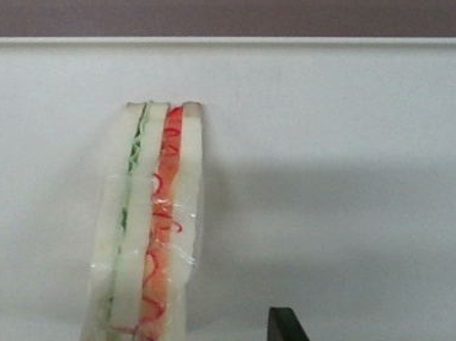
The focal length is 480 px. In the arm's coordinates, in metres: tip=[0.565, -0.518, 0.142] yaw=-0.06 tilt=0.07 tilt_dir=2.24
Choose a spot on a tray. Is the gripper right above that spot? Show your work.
Tray: pixel (360, 178)
Spot straight below the gripper: (145, 261)
Gap right in the image ≈ 0.125 m
Gap up in the image ≈ 0.026 m
Image right, in the arm's axes = (cos(yaw), sin(yaw)) = (cos(-0.06), sin(-0.06)) = (0.998, -0.060)
Image up, in the arm's axes = (-sin(yaw), cos(yaw)) = (0.060, 0.998)
Move = gap right × image right + gap up × image up = 0.125 × (0.998, -0.060) + 0.026 × (0.060, 0.998) = (0.126, 0.018) m
Target = tip + move = (0.565, -0.518) + (0.126, 0.018) = (0.691, -0.500) m
Length of the move = √(0.126² + 0.018²) = 0.127 m
Lined up (within 0.02 m)? 0.127 ≥ 0.02, so no
